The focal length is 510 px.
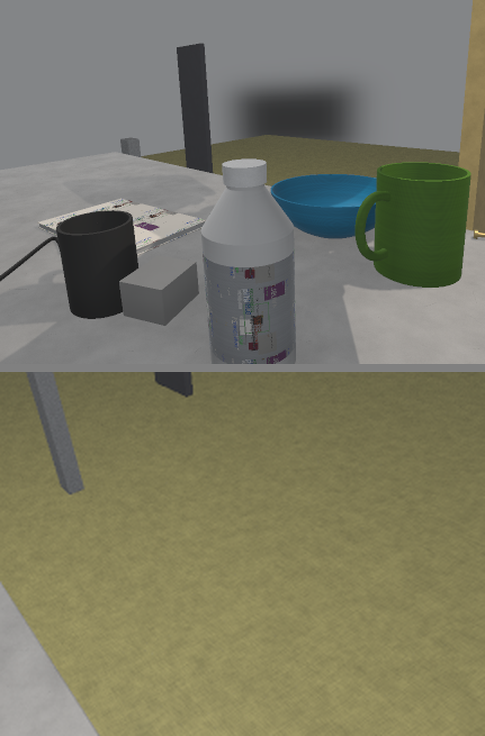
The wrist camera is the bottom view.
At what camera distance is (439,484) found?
2303mm

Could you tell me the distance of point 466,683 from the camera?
1.444 meters

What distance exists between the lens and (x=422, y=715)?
1356mm

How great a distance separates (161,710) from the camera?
1.376m

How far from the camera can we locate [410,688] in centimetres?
143.1

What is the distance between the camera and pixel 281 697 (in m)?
1.409
